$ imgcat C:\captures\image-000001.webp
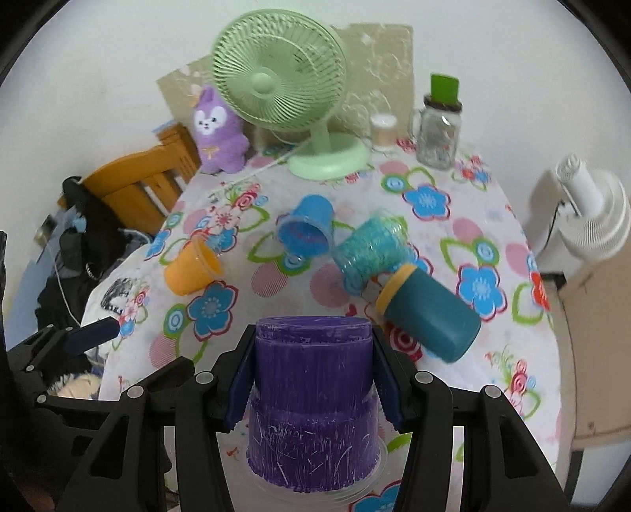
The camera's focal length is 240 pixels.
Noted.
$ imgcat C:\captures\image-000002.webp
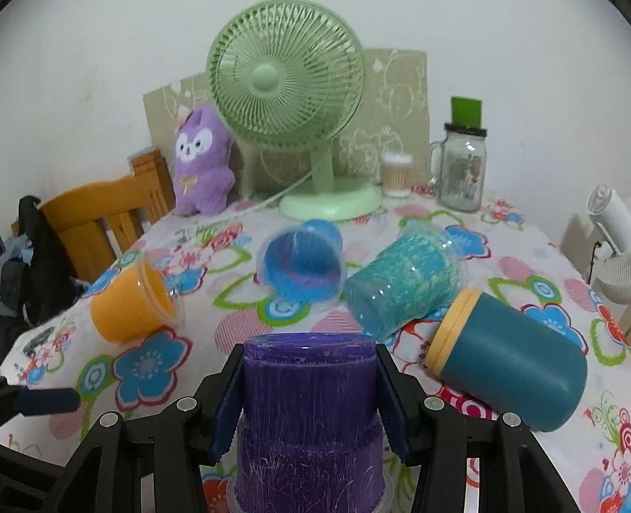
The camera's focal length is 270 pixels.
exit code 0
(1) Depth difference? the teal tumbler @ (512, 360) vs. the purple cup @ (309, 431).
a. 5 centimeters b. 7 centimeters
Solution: a
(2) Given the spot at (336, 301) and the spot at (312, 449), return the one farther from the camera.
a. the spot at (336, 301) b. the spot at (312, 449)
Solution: a
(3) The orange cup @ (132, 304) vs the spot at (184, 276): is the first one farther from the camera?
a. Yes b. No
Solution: b
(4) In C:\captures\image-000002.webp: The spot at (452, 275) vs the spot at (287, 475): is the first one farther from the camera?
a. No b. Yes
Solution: b
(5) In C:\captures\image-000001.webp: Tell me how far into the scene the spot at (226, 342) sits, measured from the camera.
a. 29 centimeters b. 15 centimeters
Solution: a
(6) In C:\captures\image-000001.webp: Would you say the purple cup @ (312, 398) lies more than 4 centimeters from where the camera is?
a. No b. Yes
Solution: b
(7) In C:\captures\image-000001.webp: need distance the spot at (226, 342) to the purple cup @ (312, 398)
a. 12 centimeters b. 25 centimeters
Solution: b
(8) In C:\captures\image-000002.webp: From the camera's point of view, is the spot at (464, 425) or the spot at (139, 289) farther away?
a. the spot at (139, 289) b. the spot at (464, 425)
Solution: a
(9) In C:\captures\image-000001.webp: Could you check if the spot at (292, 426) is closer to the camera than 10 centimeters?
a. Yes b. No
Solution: a
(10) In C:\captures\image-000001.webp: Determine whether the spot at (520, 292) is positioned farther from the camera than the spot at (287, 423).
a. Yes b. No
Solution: a
